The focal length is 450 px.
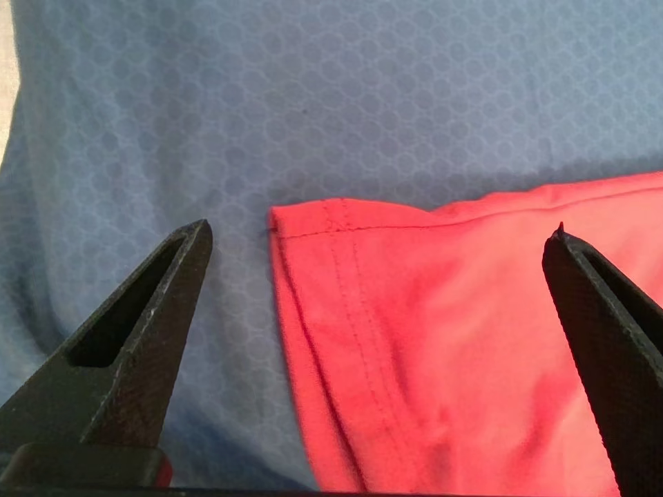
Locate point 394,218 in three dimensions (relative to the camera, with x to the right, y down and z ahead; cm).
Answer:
(2.2, -1.1, 15.9)

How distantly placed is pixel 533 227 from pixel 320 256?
0.285 feet

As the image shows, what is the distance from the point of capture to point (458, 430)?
0.165 m

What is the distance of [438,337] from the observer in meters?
0.162

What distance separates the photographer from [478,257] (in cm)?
16.5

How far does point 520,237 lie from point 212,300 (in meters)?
0.117

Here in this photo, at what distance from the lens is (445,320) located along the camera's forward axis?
163mm

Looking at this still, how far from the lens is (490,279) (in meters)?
0.170

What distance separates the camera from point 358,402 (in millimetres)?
159

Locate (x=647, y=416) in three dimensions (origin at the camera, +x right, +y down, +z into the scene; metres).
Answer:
(0.057, 0.030, 0.079)

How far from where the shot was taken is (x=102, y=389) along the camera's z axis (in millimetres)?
73

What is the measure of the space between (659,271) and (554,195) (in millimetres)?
70

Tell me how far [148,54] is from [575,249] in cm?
13.3

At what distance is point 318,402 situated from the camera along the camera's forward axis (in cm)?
15.8

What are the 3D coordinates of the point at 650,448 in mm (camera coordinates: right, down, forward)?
(57, 36, 78)

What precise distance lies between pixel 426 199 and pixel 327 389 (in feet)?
0.258

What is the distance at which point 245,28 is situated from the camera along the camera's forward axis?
14.1 cm

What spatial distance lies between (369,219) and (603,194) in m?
0.105
